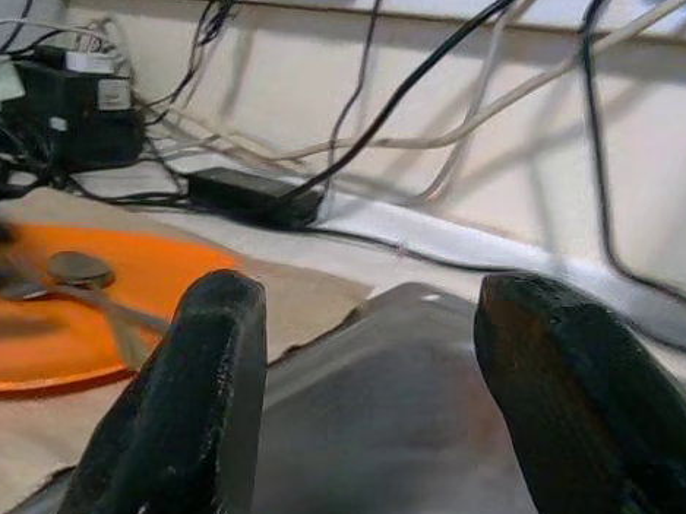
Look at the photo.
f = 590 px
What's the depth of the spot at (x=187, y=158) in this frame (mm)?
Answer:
676 millimeters
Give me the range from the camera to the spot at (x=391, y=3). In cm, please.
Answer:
47.7 centimeters
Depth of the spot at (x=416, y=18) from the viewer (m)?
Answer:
0.484 meters
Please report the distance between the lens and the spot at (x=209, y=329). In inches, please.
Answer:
2.9 inches
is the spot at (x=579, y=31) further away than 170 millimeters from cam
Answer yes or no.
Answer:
Yes
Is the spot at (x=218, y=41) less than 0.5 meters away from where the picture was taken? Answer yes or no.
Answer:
No
